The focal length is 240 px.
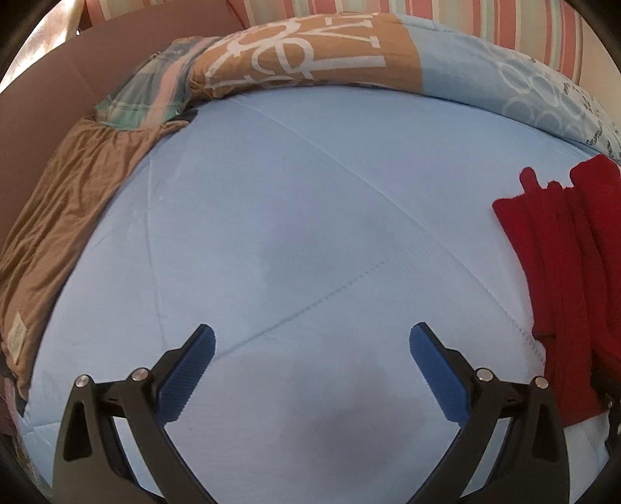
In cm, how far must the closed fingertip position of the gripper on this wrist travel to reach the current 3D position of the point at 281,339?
4.1

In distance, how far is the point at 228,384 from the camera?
0.14 metres

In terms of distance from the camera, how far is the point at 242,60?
403mm

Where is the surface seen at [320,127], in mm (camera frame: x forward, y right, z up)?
(321, 15, 189)

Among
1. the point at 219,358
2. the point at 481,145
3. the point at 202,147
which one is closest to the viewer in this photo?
the point at 219,358

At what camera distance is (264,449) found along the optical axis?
0.366 feet

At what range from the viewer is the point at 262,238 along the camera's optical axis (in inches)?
8.33

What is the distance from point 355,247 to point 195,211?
18.5 centimetres

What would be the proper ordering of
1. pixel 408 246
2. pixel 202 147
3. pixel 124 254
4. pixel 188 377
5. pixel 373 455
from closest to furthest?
pixel 188 377 → pixel 373 455 → pixel 408 246 → pixel 124 254 → pixel 202 147

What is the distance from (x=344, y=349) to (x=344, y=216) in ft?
0.39

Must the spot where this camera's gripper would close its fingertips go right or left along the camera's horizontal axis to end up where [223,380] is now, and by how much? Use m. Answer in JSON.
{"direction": "left", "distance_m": 0.060}

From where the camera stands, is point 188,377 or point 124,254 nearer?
point 188,377

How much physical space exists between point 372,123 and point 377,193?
6.43 inches

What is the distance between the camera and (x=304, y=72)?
1.336 feet

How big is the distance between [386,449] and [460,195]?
0.24 meters

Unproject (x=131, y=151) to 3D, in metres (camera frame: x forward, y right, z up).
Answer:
(0.378, -0.391, 0.226)

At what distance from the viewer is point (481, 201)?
203mm

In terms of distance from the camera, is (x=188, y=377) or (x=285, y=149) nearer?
(x=188, y=377)

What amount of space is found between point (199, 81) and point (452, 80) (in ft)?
2.02

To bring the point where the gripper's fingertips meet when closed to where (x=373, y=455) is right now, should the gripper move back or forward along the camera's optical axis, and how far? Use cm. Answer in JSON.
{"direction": "back", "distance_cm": 2.8}

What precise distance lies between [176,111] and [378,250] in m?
0.66

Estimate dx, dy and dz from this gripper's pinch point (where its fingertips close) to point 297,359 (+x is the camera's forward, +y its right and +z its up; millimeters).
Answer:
(16, -8, -35)

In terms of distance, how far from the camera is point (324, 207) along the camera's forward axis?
0.22 metres

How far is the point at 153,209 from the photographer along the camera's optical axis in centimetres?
27.3

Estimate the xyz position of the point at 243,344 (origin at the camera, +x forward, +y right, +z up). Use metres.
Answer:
(0.157, -0.048, -0.064)

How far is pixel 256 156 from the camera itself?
0.973 feet

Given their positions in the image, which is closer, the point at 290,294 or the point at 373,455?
the point at 373,455
